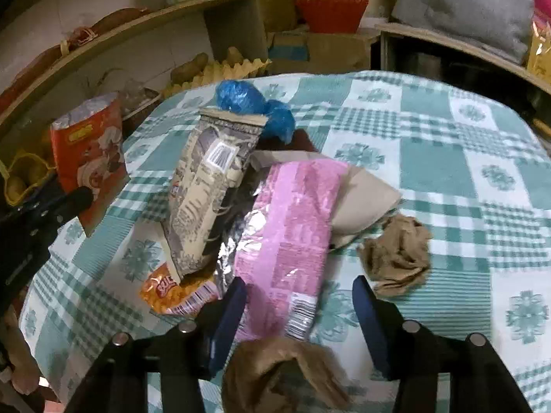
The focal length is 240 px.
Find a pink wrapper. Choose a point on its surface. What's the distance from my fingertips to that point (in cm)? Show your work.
Where the fingertips would meet: at (300, 283), depth ~ 12.9 cm
Pink wrapper: at (280, 256), depth ~ 13.0 cm
Ahead = object depth - fingertip depth = 13.0 - 12.9 = 0.1 cm
Right of the fingertips ~ -1.1 cm
Down from the fingertips ~ -1.5 cm
Straight-line distance = sqrt(ahead**2 + right**2 + down**2) = sqrt(0.1**2 + (-1.1)**2 + (-1.5)**2) = 1.9 cm
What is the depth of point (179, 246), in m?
0.149
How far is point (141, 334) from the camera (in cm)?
13.3
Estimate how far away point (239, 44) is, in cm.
64.2
